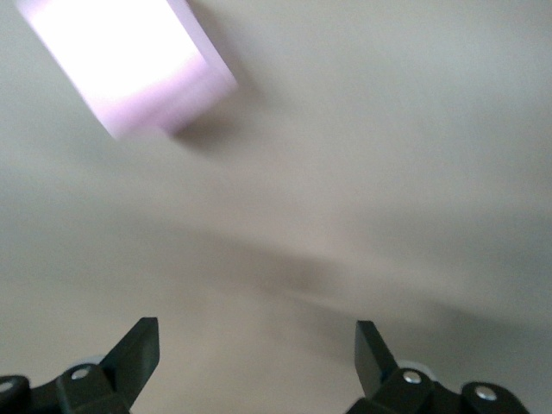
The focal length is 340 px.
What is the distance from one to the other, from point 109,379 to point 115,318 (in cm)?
15.9

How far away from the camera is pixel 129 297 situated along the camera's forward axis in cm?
24.7

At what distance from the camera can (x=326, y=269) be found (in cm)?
22.4

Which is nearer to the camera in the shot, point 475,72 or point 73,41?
point 73,41

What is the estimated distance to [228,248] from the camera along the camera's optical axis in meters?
0.23

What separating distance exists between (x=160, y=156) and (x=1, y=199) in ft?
0.42

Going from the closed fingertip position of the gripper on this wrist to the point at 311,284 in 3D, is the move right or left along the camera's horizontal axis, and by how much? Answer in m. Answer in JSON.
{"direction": "right", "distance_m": 0.033}

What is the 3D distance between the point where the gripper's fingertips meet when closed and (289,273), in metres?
0.07

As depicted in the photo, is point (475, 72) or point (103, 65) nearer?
point (103, 65)

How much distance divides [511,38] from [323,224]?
146 millimetres

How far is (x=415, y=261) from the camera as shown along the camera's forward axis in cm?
21.5

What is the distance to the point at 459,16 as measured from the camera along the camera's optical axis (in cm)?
18.0

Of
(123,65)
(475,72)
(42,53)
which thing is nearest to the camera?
(123,65)

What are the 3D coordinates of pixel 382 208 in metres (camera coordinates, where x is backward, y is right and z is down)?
(-0.210, 0.065, -0.002)

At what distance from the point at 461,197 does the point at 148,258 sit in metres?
0.21

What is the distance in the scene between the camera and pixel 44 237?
0.24 metres

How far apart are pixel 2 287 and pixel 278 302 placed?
0.21m

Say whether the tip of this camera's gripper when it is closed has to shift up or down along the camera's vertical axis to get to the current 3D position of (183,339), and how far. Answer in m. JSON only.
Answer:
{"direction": "down", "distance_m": 0.034}

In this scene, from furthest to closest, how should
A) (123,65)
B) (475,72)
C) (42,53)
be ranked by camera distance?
(42,53) → (475,72) → (123,65)

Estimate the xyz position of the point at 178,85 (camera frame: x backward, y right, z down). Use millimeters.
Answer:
(-154, -47, -58)

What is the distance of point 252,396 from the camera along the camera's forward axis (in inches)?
10.02

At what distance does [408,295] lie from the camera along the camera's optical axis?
0.725ft

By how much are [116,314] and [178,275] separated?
61 mm

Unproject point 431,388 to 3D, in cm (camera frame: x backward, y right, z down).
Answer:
(-10.0, 4.6, 5.4)

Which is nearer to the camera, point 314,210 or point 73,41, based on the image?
point 73,41

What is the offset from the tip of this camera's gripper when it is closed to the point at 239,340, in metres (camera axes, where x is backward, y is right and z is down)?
(-0.080, -0.019, 0.033)

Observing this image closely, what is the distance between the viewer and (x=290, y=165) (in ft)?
0.69
